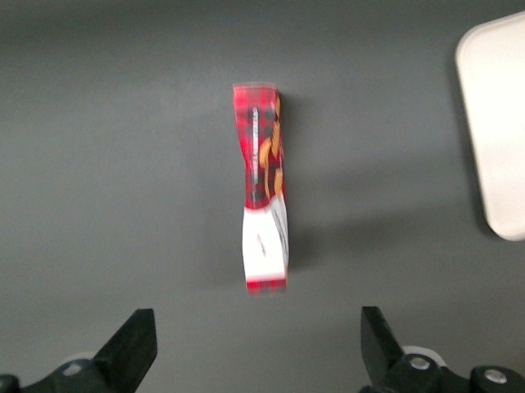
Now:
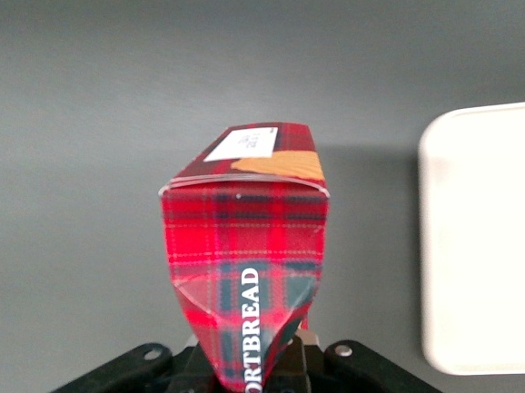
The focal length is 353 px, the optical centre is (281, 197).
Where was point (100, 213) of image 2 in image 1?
[213, 164]
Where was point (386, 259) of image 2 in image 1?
[446, 151]
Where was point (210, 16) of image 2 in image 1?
out of view
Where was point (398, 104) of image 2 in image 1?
[433, 28]
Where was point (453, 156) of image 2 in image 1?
[481, 59]
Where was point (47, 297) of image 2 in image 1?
[177, 246]
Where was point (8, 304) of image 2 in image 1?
[145, 260]
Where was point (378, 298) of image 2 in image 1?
[445, 184]
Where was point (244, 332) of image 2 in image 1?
moved
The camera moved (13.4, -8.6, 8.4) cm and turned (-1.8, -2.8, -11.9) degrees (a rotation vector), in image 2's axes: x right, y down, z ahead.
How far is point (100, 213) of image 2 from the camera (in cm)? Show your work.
Same point in image 1: (213, 164)
Lens distortion: small
Without the rotation = (213, 164) rotated by (1.8, 2.8, 11.9) degrees = (240, 142)
Shift in x = 240 - 100 = 140 px
Pixels from centre = 240 - 281 = -41 px
Depth = (focal length * move right - pixels from centre * move ahead) / shift = (353 * 13.4 - (-41) * 8.4) / 140 = (4730.2 - (-344.4)) / 140 = 5074.6 / 140 = 36.2 cm
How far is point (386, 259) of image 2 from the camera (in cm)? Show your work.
Same point in image 1: (446, 151)
Lens distortion: small
Without the rotation = (446, 151) rotated by (1.8, 2.8, 11.9) degrees = (475, 176)
Shift in x = 475 - 386 = 89 px
Pixels from centre = 475 - 281 = 194 px
Depth = (focal length * move right - pixels from centre * move ahead) / shift = (353 * 13.4 - 194 * 8.4) / 89 = (4730.2 - 1629.6) / 89 = 3100.6 / 89 = 34.8 cm
